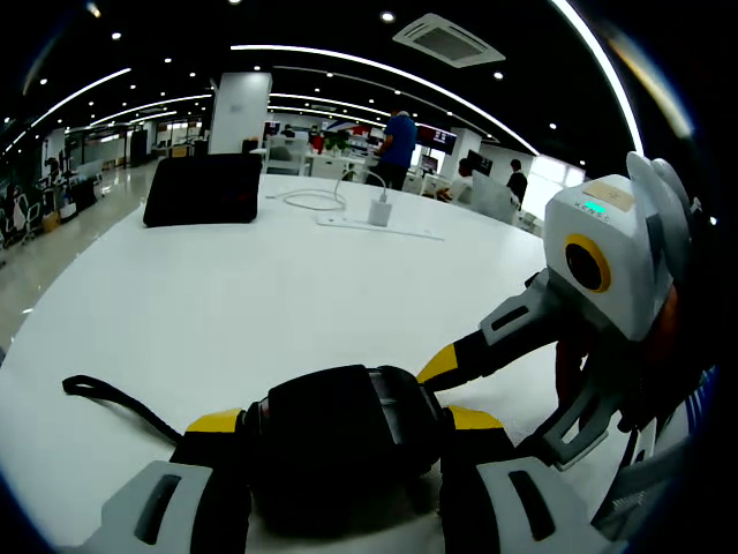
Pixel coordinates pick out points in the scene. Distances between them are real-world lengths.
<question>I want to know how far point (477, 397) is from point (495, 249).</question>
<answer>Just about 0.6 m.</answer>
<question>I want to know how far point (286, 244) is from point (496, 125).</question>
<answer>Just about 6.0 m.</answer>
<question>I want to know how far point (429, 180) is from point (295, 163).</question>
<answer>Just about 2.0 m.</answer>
<question>How far away does point (429, 180) sit from the point where this was shot?</question>
<answer>Somewhere near 3.3 m.</answer>
